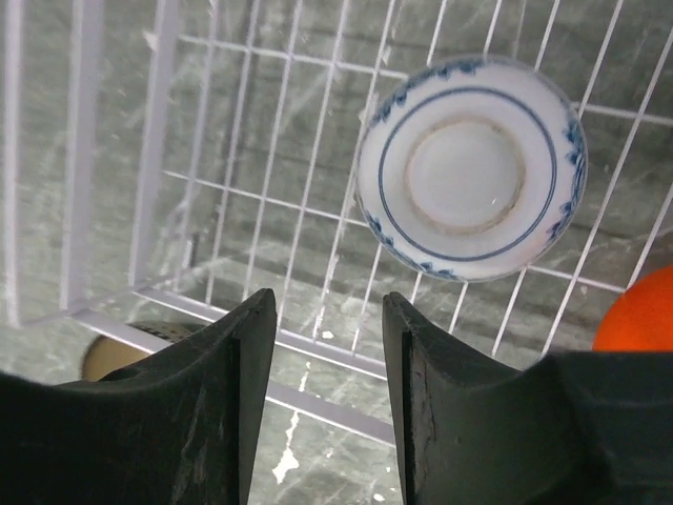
Please tell me the depth of the blue-and-white bowl as seen from the camera. Approx. 0.169 m
Before the grasp: does the blue-and-white bowl fit within a 0.046 m grip aperture? (yes/no) No
